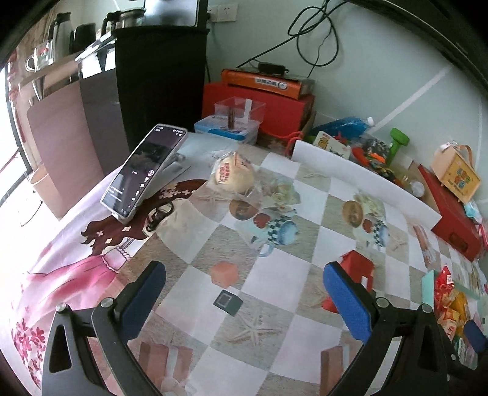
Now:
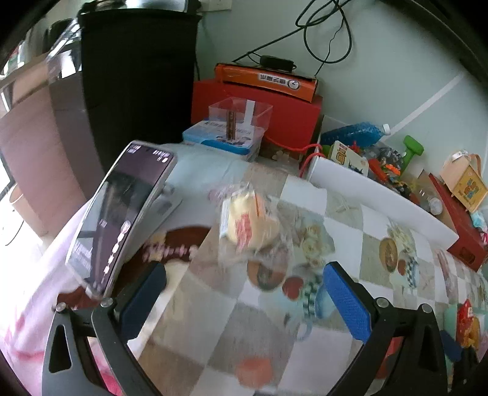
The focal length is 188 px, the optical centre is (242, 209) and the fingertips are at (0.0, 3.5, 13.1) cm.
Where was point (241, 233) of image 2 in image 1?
[222, 173]
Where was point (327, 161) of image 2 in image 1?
[306, 144]
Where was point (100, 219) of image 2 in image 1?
[132, 170]
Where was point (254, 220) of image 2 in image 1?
[232, 168]
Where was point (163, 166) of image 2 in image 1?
[178, 138]
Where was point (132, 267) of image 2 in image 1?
[149, 202]
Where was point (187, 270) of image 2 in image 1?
[187, 200]
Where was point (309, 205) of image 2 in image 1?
[283, 171]
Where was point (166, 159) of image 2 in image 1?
[181, 134]
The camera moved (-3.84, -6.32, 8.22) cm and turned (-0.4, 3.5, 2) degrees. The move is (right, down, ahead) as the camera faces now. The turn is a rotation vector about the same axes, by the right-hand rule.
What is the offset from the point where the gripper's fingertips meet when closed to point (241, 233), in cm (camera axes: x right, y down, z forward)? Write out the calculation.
Match in image 1: (222, 173)
Lens distortion: small
Without the rotation = (222, 173) rotated by (0.4, -3.5, -2) degrees = (209, 172)
Disparity in y = 172 - 233 = -61 px
Pixels from centre = 172 - 209 = -37 px
Depth = (focal length * move down - pixels from centre * move ahead) / disparity = (188 * (-6.32) - (-37) * 8.22) / (-61) = (-1188.16 - (-304.14)) / (-61) = -884.02 / (-61) = 14.5 cm
Right of the camera = (x - centre x) * depth / focal length = (241 - 242) * 14.5 / 188 = -0.1 cm
Down from the camera = (y - centre y) * depth / focal length = (233 - 209) * 14.5 / 188 = 1.9 cm
Offset = (right, down, depth) - fingertips = (-0.1, 1.9, 14.5) - (0.0, 3.5, 13.1) = (-0.1, -1.6, 1.4) cm
Between the fingers? no
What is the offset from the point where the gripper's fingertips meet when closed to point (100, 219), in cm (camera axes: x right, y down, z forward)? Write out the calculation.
Match in image 1: (132, 170)
Lens distortion: too large to triangulate
Depth ~ 14.6 cm
Right of the camera ~ -14.1 cm
Down from the camera ~ 1.0 cm
Offset = (right, down, depth) - fingertips = (-14.1, 1.0, 14.6) - (0.0, 3.5, 13.1) = (-14.1, -2.5, 1.5) cm
Between the fingers? no
